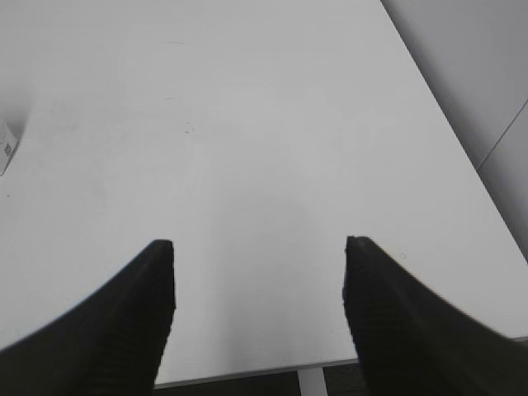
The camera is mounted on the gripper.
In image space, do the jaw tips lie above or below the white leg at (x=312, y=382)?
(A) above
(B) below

A

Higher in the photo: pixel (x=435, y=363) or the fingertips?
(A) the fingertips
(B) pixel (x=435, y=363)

A

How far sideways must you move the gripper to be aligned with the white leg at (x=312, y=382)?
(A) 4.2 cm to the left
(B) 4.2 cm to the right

B

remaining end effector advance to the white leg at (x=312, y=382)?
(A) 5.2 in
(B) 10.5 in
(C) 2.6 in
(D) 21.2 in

A

